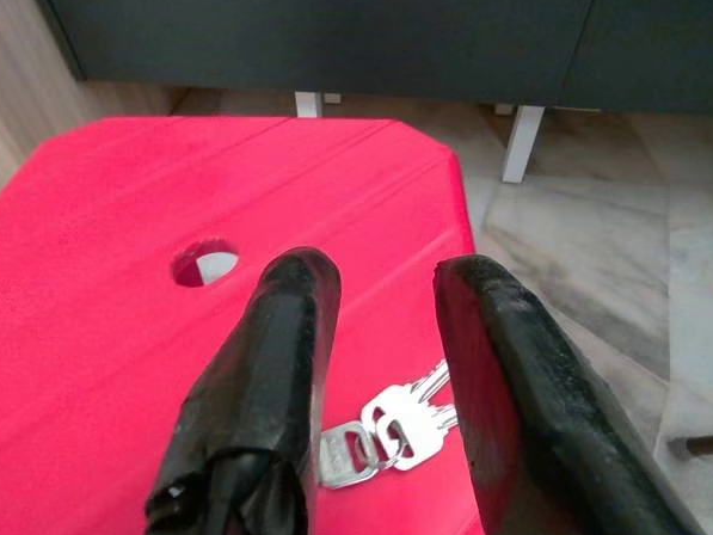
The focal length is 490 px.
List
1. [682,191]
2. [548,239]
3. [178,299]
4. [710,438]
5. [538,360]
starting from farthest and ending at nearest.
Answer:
[682,191], [548,239], [710,438], [178,299], [538,360]

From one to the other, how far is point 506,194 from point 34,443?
2.918 ft

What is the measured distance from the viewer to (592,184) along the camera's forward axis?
0.95 meters

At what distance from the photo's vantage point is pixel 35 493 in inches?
6.04

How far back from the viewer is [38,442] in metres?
0.16

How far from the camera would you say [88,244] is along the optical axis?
0.754ft

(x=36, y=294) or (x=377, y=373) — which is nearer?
(x=377, y=373)

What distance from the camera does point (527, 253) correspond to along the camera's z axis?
82.9cm

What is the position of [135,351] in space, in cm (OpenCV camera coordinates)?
(-8.5, 3.3, 18.7)

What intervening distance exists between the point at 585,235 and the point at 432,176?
2.300 feet

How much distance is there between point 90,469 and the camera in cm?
15.8

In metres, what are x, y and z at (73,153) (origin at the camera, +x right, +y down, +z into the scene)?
(-0.170, -0.068, 0.287)

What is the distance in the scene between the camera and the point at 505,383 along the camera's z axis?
0.06 meters

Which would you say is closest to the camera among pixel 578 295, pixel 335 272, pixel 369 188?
pixel 335 272

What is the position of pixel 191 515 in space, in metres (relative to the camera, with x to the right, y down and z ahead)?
(-0.019, 0.029, 0.057)

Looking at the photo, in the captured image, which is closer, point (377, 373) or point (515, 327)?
point (515, 327)

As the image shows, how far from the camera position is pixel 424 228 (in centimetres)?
23.2

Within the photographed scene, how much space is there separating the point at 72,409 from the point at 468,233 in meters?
0.18

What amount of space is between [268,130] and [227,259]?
0.10 m

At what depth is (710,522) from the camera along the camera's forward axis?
55.4cm

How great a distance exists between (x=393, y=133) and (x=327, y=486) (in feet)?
0.68

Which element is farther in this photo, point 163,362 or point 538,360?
point 163,362

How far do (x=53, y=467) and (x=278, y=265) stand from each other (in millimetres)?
130
